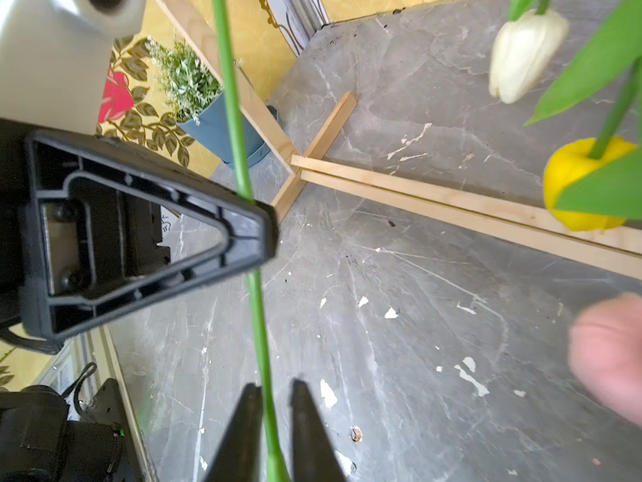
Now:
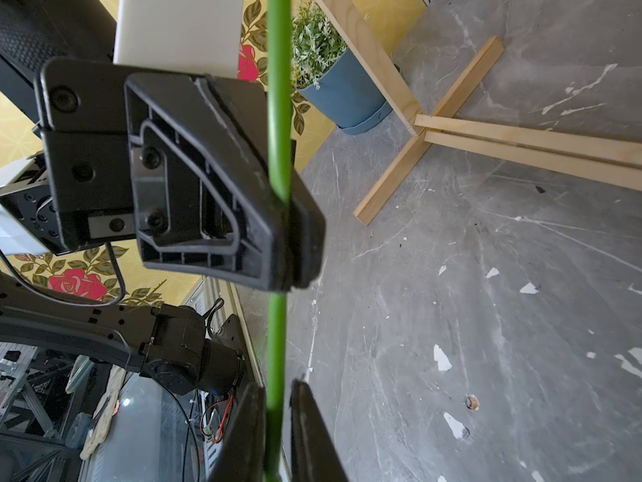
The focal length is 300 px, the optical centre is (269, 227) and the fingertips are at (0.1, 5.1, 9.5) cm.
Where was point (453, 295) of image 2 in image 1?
[333, 327]
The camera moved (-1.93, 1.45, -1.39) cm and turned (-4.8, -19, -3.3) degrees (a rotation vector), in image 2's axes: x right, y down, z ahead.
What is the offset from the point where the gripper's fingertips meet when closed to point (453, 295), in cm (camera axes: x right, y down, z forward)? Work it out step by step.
Match in image 1: (333, 327)
Lens distortion: small, but non-square pixels can throw off triangulation
Depth by eye ≈ 28.3 cm
Right of the camera ≈ 17.3 cm
Down from the camera ≈ 6.0 cm
From the fingertips = (right, down, depth) - fingertips = (17.3, 6.0, 28.3) - (0.1, 5.1, 9.5) = (17.2, 0.9, 18.8) cm
If I closed now, would that point be between the fingertips? no
